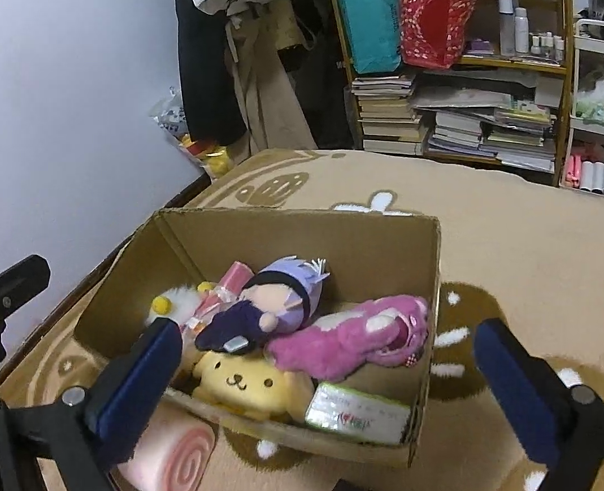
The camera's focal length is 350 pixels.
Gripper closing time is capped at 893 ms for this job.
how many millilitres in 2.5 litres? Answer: 2500 ml
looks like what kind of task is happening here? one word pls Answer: Tidying
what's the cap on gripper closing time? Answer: 893 ms
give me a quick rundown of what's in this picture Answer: An open cardboard box of plush toys and a small pack sits on a beige patterned blanket between two gripper fingers, with shelves of books and hanging clothes behind.
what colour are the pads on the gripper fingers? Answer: The gripper pads are dark blue.
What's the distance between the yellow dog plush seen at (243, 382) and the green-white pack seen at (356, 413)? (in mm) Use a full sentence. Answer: The real-world distance between the yellow dog plush seen at (243, 382) and the green-white pack seen at (356, 413) is approximately 98 mm.
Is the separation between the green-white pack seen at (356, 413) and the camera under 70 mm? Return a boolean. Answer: False
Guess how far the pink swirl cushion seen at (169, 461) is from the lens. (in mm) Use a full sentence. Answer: Relative to the camera, the pink swirl cushion seen at (169, 461) sits at a depth of 199 mm.
